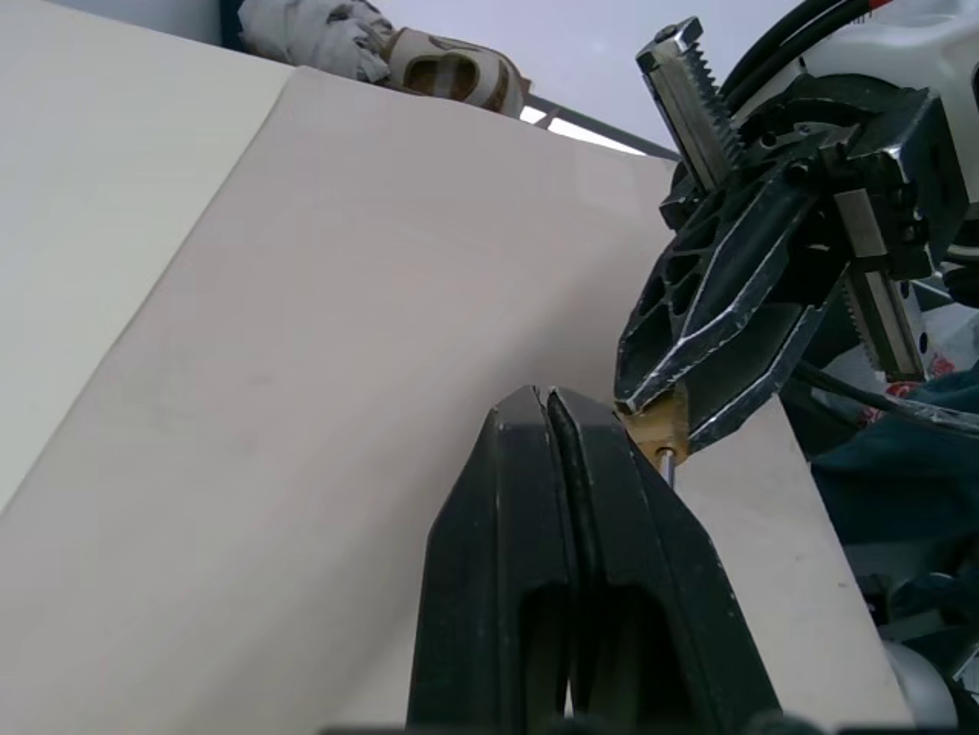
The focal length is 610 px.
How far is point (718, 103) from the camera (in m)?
0.140
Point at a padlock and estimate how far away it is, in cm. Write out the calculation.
Position in the image: (661, 421)
Edges: (651, 402), (679, 464)
Size in the image = √((679 - 651)² + (464 - 402)²) = 68 px
True size ≈ 1.3 cm
Distance from the camera = focal length · true size / size in the image = 610 · 1.3 / 68 = 11.7 cm
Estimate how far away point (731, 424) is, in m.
0.122
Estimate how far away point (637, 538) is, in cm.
6.3
